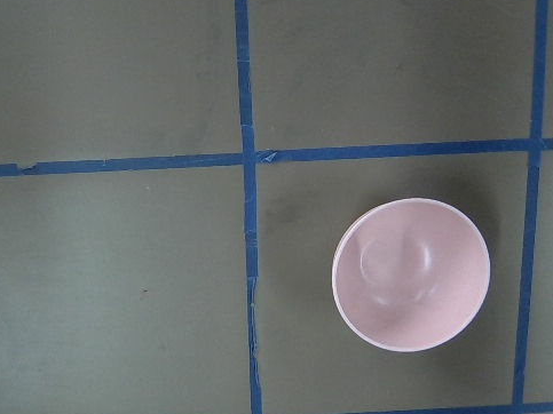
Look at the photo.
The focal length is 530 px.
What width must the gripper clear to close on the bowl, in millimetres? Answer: 117 millimetres
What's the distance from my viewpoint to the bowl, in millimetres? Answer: 451 millimetres
